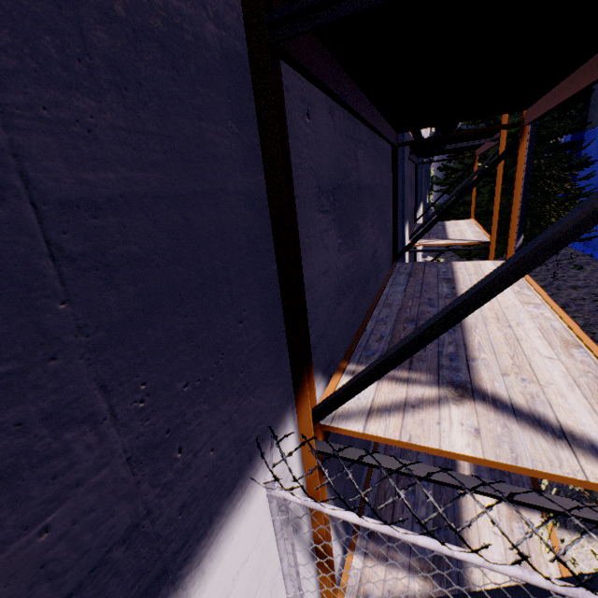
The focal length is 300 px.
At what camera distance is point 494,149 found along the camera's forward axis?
1262cm

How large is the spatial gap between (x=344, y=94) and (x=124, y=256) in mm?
2055

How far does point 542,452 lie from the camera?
151cm

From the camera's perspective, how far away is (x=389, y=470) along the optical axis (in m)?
1.66

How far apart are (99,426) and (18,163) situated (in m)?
0.61

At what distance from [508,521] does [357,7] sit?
4.35m

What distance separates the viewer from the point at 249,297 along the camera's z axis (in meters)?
1.36

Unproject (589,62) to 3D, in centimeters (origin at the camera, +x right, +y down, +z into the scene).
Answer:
(239, -195, 246)

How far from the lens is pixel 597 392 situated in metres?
1.87

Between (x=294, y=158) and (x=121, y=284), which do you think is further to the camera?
(x=294, y=158)

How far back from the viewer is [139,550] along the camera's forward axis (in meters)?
0.88

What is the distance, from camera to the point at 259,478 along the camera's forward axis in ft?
4.89

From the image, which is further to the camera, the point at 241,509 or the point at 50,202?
the point at 241,509

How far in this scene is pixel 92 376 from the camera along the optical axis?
74 cm

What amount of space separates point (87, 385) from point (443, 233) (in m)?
8.94

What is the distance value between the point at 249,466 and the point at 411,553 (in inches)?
103

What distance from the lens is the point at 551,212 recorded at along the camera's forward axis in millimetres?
11984

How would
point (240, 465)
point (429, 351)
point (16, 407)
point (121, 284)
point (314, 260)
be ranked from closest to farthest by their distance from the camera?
point (16, 407), point (121, 284), point (240, 465), point (314, 260), point (429, 351)

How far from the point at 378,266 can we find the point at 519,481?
3.11m

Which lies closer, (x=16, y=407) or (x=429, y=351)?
(x=16, y=407)

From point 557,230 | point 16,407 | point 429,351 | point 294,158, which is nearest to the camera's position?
point 16,407

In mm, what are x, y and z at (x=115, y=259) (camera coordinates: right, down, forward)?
(-479, -104, 780)

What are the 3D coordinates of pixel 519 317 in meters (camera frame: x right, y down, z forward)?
(2.18, 0.18, 2.96)
